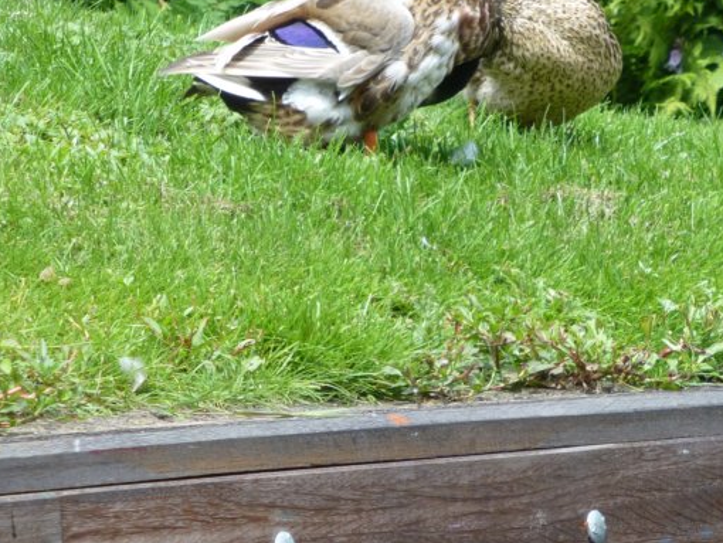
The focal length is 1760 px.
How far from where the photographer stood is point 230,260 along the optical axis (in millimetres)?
4052

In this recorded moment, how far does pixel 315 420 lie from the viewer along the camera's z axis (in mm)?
3204

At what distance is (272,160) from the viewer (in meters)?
5.05

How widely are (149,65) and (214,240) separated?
2.00m

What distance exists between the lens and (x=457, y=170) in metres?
5.39

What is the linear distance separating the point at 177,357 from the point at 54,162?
5.23ft

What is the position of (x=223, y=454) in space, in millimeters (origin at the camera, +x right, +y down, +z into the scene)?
(-233, 309, 2974)

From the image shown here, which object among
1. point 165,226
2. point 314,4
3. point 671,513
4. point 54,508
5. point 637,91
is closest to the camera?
point 54,508

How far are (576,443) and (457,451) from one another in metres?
0.26

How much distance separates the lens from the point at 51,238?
4109 millimetres

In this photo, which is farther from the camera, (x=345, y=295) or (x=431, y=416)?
(x=345, y=295)

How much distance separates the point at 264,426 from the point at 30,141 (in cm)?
232

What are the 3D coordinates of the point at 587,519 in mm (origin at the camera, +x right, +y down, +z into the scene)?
(428, 470, 3312)

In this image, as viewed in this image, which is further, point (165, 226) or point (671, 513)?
point (165, 226)

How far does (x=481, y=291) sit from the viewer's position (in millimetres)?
4126

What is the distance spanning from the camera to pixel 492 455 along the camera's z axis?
323 cm

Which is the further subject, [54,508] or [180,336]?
[180,336]

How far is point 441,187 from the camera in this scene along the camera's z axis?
16.3 ft

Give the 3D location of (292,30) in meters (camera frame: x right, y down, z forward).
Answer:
(-0.20, -0.72, 5.24)

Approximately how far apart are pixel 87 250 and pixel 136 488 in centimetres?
124

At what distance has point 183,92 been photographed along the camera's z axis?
5.75 metres

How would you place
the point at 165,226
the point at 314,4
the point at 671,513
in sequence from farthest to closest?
the point at 314,4
the point at 165,226
the point at 671,513

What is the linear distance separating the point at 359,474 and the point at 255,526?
8.6 inches
